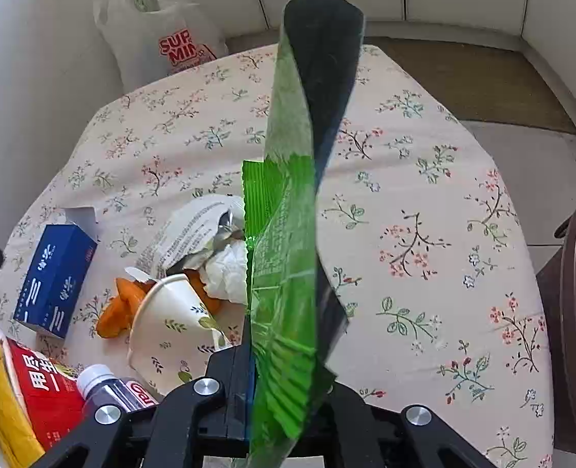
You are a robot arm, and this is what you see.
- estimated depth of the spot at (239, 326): 21.2 cm.
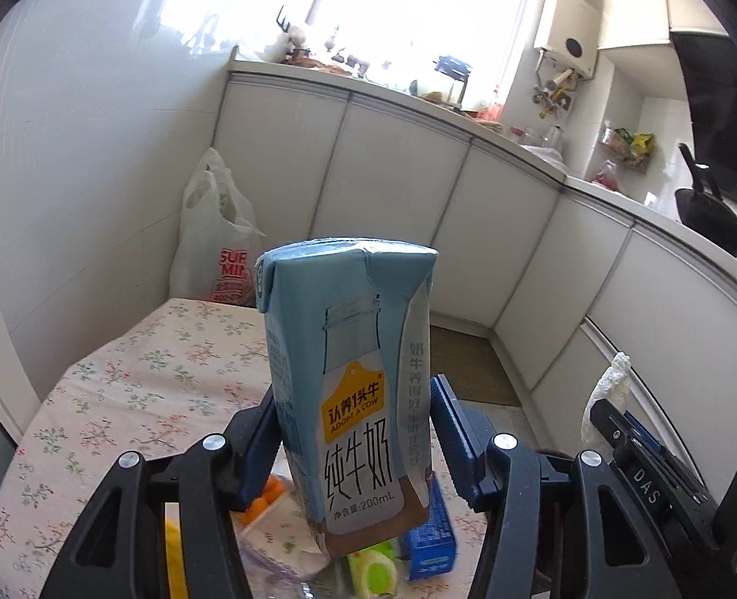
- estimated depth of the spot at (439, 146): 86.1 cm.
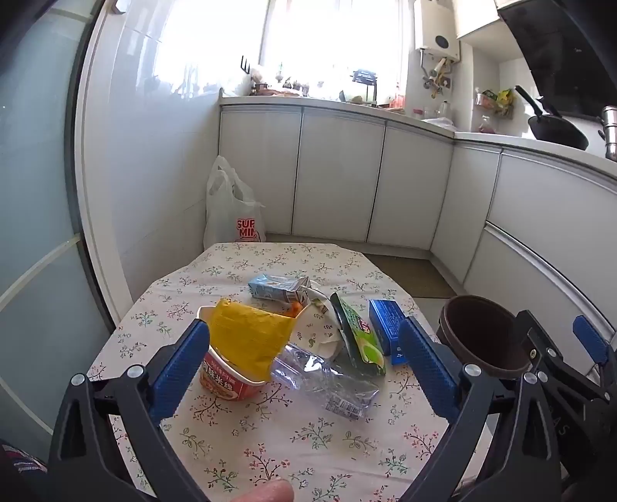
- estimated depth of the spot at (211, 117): 87.9 cm.
